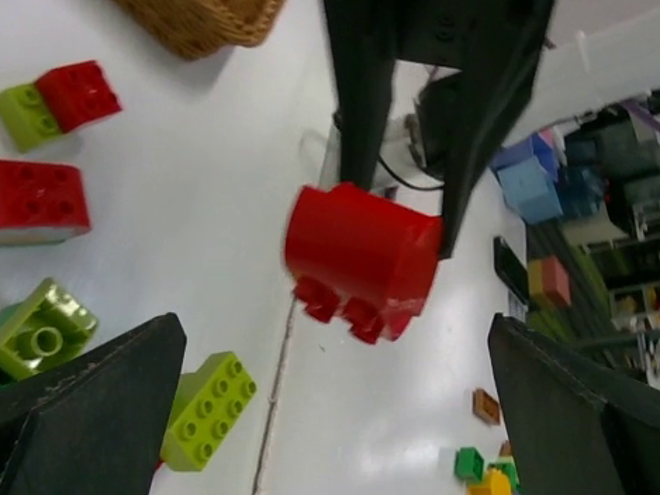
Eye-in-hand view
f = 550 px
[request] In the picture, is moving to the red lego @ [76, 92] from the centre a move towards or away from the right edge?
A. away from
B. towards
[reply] A
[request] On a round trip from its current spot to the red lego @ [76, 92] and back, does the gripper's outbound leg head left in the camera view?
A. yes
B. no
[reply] A
